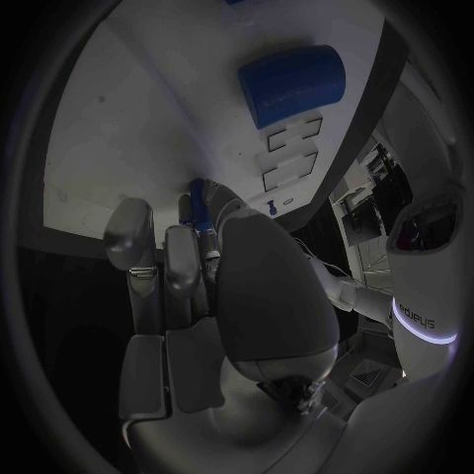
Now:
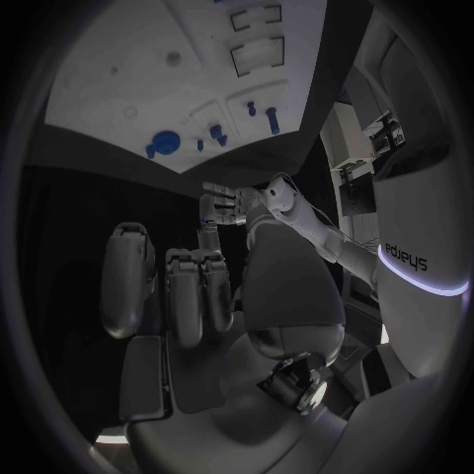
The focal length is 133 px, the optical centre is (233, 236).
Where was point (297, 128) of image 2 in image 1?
[309, 202]
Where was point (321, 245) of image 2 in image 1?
[337, 299]
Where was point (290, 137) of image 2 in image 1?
[302, 209]
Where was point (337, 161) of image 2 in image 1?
[337, 196]
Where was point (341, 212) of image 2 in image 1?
[347, 244]
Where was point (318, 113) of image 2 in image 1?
[329, 185]
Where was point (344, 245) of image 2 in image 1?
[358, 292]
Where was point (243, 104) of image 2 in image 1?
[264, 203]
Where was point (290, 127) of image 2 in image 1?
[303, 203]
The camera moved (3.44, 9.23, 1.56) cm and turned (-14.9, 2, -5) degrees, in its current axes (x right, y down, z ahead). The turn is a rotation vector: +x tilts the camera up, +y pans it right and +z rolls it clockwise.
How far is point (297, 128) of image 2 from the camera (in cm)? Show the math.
Same point in image 1: (309, 202)
Lens distortion: too large to triangulate
Estimated depth: about 29.1 cm
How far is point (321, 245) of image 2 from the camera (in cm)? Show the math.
Same point in image 1: (337, 299)
Lens distortion: too large to triangulate
Estimated depth: about 47.8 cm
